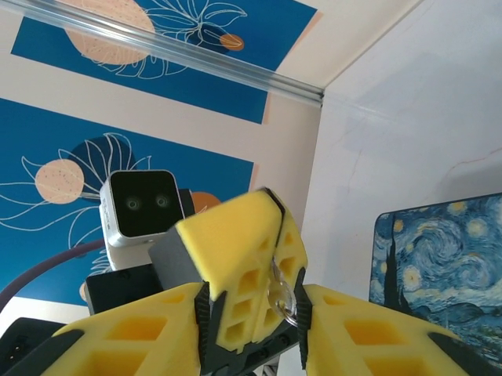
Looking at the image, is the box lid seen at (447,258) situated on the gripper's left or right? Right.
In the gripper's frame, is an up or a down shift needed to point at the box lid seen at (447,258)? Down.
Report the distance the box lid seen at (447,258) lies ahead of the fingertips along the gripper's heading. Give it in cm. ~13.2 centimetres.
